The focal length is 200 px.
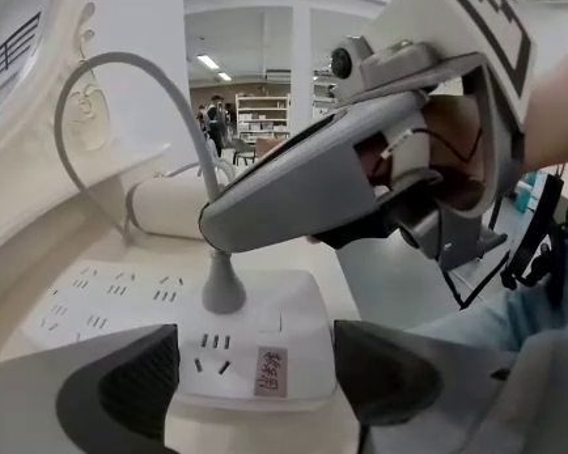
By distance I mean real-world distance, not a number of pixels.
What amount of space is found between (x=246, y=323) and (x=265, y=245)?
50 millimetres

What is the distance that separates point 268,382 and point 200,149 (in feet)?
0.390

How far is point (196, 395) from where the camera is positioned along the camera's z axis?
0.234 ft

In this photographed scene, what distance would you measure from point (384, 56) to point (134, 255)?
0.910 ft

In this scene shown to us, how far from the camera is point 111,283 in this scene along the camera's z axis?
0.378 feet

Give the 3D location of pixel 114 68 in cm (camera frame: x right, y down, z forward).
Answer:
(-36.8, -36.2, 26.9)

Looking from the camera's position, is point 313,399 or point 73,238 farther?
point 73,238

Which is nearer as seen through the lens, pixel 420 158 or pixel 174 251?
pixel 420 158

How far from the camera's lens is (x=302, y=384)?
8.2 centimetres

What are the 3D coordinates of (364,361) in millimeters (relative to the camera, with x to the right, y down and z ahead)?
(25, 41, 52)

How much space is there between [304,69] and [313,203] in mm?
2917

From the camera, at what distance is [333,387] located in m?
0.081

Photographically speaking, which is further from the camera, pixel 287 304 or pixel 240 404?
pixel 287 304

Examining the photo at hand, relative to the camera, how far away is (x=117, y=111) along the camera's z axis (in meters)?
0.312

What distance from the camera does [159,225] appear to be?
0.201 metres

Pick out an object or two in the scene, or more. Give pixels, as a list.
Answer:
- grey plug (221, 285)

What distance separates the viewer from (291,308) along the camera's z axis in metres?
0.122

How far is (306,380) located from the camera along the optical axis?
84 millimetres
